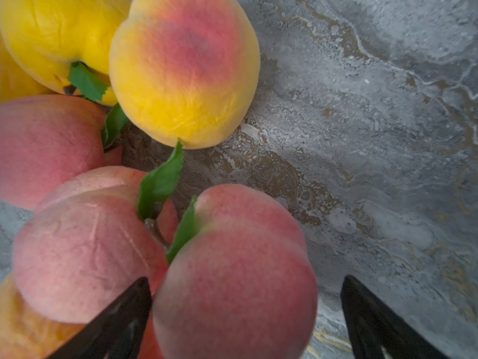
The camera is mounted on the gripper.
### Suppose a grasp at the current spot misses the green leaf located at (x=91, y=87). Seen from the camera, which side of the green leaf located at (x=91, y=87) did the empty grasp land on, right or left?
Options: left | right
right

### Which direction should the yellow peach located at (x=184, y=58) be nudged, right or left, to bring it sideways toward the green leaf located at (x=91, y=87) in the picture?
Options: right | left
left

